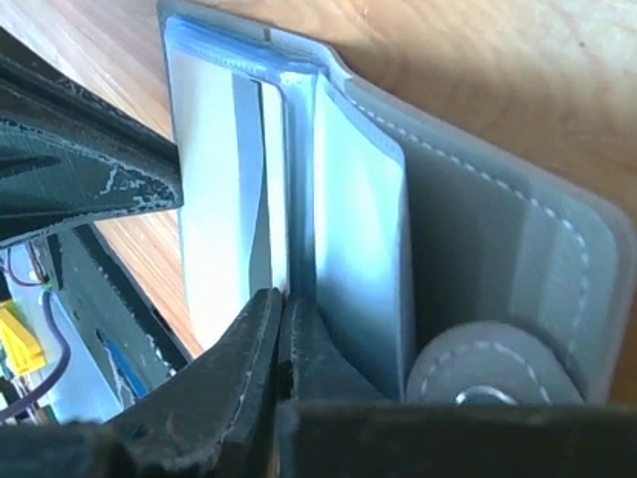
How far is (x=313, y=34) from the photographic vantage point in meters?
0.132

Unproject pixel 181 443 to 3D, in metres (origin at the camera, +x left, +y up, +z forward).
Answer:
(0.014, -0.021, 0.068)

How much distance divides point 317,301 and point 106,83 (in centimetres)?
16.3

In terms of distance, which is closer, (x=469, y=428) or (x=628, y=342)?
(x=469, y=428)

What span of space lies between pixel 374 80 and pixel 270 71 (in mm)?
23

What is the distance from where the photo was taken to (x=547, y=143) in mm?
95

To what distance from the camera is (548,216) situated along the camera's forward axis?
8.6 cm

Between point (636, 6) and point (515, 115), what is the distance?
0.024m

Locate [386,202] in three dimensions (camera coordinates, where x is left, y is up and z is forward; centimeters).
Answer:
(-1.1, 0.6, 10.7)

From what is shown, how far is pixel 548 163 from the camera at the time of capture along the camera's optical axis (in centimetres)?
9.5

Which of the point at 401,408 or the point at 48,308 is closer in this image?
the point at 401,408

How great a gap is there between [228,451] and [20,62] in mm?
130

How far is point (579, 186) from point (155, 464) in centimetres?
7.2

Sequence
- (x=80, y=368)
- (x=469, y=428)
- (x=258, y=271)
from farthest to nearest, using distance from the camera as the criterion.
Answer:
(x=80, y=368) > (x=258, y=271) > (x=469, y=428)

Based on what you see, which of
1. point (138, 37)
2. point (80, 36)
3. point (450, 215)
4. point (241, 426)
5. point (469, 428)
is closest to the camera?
point (469, 428)

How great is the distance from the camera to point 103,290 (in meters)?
0.391

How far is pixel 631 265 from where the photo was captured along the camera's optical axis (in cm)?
8.1

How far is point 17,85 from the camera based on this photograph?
0.159 metres

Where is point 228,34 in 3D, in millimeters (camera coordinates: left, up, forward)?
(20, 46, 148)

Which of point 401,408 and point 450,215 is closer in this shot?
point 401,408

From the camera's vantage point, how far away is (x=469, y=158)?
3.79 inches

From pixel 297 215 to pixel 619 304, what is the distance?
7.0cm

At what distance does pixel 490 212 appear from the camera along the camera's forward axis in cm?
9.4
